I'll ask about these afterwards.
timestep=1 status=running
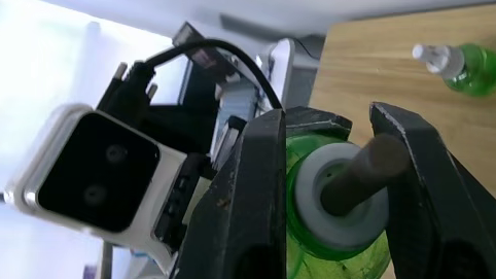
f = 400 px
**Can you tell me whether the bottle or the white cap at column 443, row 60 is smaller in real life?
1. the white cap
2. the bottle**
1.

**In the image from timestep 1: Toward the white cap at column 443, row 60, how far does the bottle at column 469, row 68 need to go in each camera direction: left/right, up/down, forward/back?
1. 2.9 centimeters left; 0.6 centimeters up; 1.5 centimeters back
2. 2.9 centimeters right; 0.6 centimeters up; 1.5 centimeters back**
1.

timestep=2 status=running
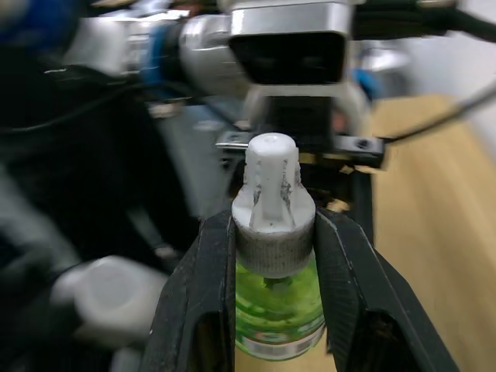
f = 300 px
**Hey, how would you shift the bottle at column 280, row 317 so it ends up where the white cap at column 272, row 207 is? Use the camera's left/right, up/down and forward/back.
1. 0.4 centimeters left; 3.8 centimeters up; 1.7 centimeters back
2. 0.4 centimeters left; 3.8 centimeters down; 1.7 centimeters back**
1.

